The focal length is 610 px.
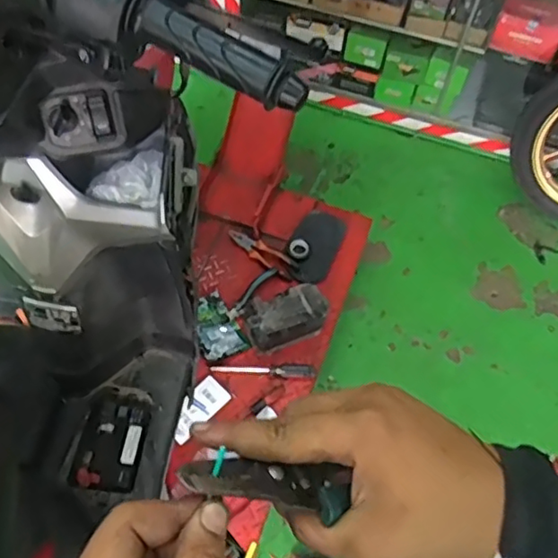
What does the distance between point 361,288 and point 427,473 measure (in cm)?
136.2

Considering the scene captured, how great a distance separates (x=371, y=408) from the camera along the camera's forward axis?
11.74 inches

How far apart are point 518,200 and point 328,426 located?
5.474 feet

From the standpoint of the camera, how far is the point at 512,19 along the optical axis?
157.6 cm

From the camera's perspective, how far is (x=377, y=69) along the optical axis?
184.9 cm

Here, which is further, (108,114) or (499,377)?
(499,377)

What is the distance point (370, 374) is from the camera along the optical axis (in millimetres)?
1551

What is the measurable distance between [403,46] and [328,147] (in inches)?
14.12

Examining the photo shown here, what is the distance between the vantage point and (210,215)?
1588mm

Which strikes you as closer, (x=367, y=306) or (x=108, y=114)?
(x=108, y=114)

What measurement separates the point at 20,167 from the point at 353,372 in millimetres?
1045

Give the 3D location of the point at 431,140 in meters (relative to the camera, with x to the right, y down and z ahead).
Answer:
(0.469, -0.428, 1.923)

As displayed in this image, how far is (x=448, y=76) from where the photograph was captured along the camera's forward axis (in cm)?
179.0

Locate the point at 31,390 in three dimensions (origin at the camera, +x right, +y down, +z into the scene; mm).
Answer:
(-402, 182, 970)

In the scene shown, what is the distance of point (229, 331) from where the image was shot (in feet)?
4.618

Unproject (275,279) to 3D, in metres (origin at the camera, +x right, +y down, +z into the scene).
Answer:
(-0.008, 0.001, 1.473)

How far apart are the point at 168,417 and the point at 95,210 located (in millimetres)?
447

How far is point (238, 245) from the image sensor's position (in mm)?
1535

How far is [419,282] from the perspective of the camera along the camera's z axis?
164.7 cm

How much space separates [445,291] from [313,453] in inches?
55.35

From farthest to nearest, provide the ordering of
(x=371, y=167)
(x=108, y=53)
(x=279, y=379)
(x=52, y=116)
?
(x=371, y=167) → (x=279, y=379) → (x=52, y=116) → (x=108, y=53)

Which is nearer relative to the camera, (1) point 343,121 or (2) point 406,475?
(2) point 406,475

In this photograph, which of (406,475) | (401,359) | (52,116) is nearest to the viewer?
(406,475)
